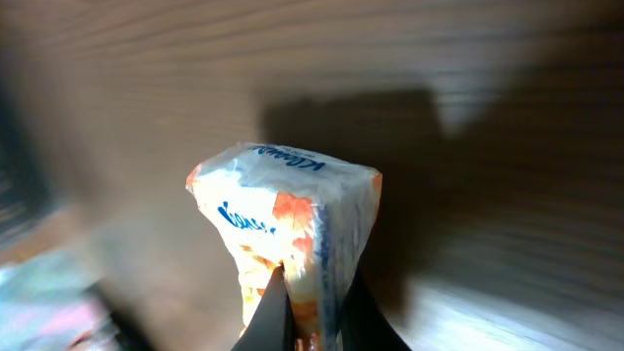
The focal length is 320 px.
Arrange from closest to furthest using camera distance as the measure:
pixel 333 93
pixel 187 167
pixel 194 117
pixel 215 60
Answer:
pixel 333 93, pixel 215 60, pixel 194 117, pixel 187 167

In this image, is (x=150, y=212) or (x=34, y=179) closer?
(x=150, y=212)

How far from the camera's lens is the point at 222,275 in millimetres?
190

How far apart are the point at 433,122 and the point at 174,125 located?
0.422ft

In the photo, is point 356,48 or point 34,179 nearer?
point 356,48

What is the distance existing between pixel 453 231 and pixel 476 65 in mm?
38

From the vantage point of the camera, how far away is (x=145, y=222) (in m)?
0.262

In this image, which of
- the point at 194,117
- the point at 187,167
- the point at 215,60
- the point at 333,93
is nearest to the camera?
the point at 333,93

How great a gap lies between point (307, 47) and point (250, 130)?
0.136ft

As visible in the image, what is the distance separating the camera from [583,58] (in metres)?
0.051

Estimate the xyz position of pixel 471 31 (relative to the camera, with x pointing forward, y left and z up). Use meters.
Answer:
(0.059, -0.030, 0.027)

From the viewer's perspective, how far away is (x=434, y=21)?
0.063 m

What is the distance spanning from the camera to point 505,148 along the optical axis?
0.207 ft

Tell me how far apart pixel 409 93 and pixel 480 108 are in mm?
15

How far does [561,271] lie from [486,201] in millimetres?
19

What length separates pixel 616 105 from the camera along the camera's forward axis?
5.0 centimetres

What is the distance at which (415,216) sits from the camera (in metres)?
0.083

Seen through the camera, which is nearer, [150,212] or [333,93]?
[333,93]

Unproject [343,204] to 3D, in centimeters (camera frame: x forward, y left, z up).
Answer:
(6.9, -0.7, -0.6)

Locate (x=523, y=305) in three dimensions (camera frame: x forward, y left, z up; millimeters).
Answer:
(73, -48, -29)

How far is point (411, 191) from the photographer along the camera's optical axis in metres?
0.081

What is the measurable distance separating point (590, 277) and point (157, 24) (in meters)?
0.161

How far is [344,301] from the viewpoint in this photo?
0.228 ft
